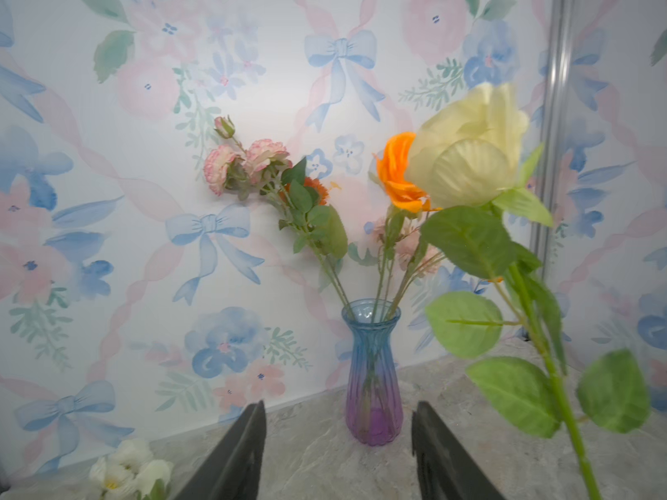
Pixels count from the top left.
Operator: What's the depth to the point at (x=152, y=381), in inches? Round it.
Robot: 21
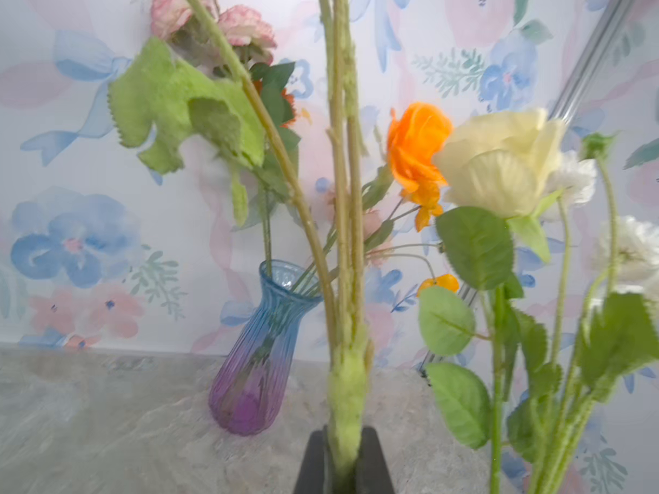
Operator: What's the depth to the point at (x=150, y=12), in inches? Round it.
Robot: 18
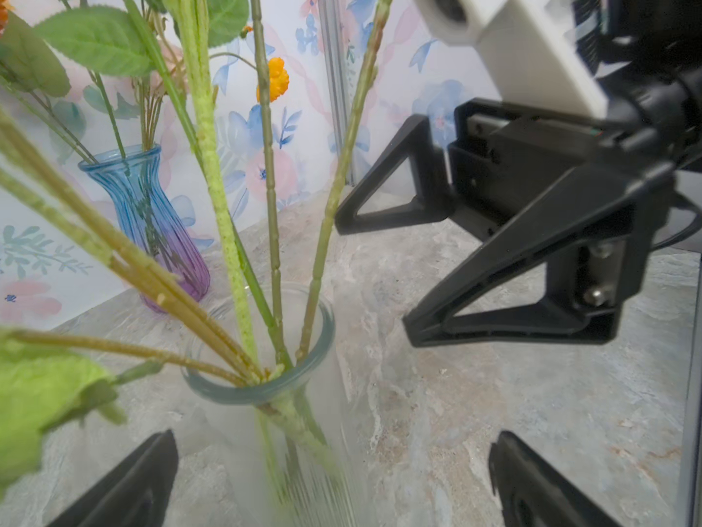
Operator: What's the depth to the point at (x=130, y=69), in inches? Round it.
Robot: 6
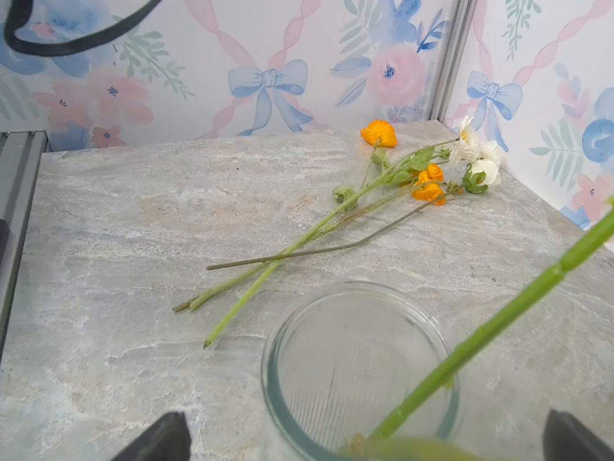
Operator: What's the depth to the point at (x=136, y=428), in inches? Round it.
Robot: 12
